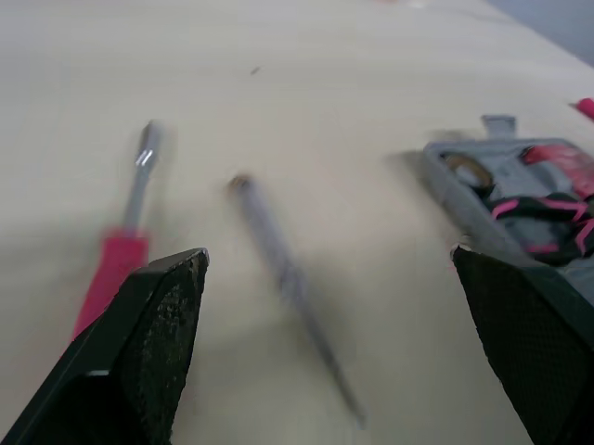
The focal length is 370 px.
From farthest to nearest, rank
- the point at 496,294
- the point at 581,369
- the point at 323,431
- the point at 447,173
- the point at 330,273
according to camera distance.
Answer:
the point at 447,173 → the point at 330,273 → the point at 323,431 → the point at 496,294 → the point at 581,369

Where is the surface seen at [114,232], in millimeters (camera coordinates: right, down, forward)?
(-72, 3, 143)

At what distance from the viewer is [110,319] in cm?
6.2

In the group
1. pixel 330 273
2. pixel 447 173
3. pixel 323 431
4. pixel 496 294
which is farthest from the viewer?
pixel 447 173

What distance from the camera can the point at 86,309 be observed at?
0.113 meters

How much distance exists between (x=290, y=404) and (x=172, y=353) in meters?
0.059

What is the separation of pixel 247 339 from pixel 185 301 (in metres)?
0.049

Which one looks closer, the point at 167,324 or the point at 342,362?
the point at 167,324

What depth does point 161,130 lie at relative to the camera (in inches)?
7.47

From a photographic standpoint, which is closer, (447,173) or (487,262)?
(487,262)

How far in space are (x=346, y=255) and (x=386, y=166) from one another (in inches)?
3.46

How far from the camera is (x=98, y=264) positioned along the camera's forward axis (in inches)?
5.11

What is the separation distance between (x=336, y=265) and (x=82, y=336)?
115mm

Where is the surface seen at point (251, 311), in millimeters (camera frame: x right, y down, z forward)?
(-18, 33, 135)

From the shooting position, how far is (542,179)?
270mm

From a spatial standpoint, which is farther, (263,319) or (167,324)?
(263,319)

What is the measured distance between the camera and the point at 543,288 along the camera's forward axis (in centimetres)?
6.8

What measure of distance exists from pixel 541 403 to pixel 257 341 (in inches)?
3.37

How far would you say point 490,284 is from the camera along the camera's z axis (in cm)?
8.4

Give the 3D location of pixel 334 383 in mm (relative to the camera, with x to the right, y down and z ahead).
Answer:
(12, 56, 127)

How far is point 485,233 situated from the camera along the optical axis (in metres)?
0.206

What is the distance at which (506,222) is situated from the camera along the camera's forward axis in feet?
0.713

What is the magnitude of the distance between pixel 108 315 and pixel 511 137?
0.305 meters
